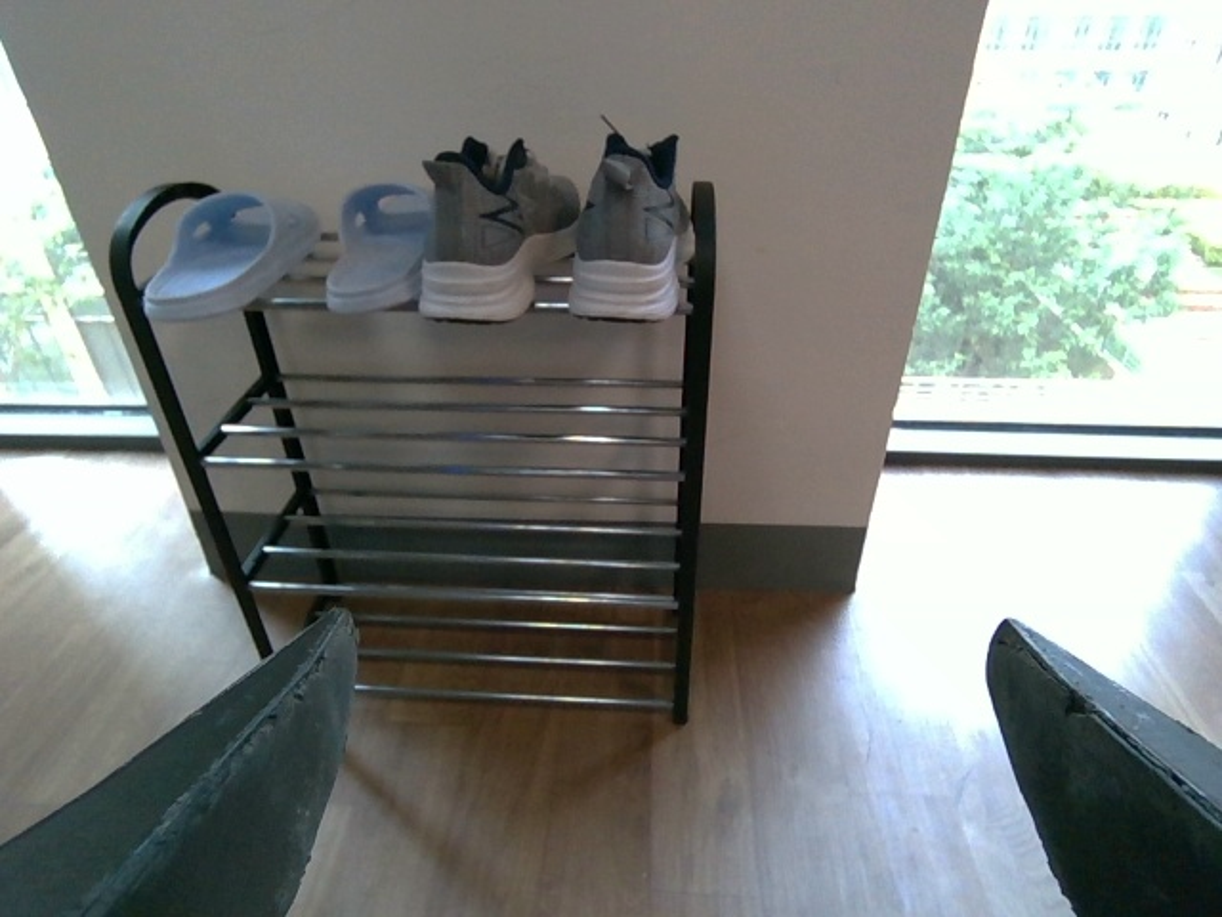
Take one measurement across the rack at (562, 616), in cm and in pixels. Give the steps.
Physical size ~ 50.2 cm
Edge pixels: (176, 451), (703, 451)
Size in pixels = 703 - 176 = 527 px
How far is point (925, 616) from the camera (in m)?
1.05
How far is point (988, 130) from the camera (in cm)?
111.2
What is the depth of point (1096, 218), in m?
1.17
